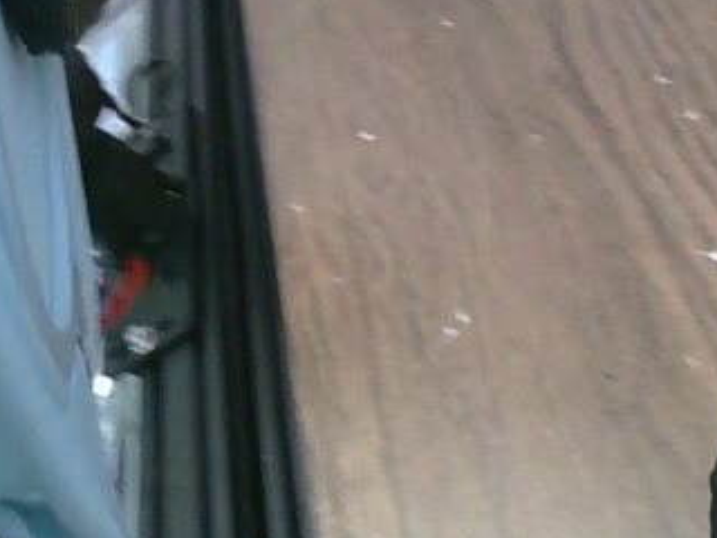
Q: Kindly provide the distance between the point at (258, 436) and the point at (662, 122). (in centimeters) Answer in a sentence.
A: As the crow flies, the point at (258, 436) to the point at (662, 122) is 23.5 cm.
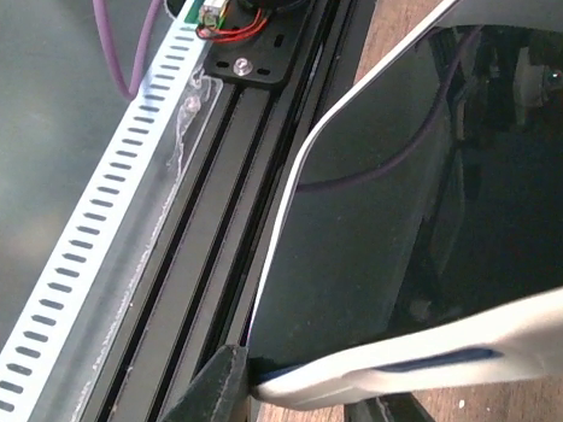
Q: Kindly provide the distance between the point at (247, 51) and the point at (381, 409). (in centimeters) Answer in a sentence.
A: As the crow flies, the point at (247, 51) to the point at (381, 409) is 36.3 cm.
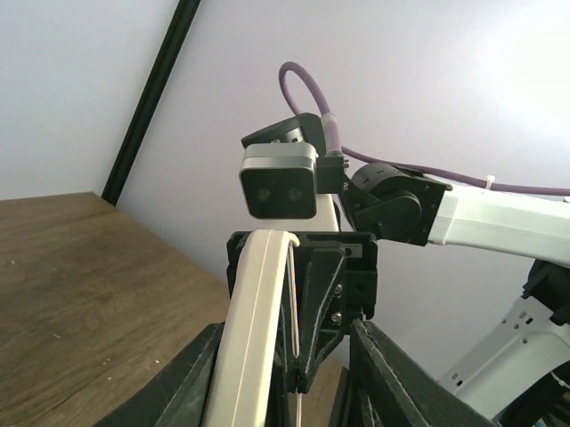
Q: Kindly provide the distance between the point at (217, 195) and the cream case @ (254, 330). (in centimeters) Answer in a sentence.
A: As the crow flies, the point at (217, 195) to the cream case @ (254, 330) is 74.5 cm.
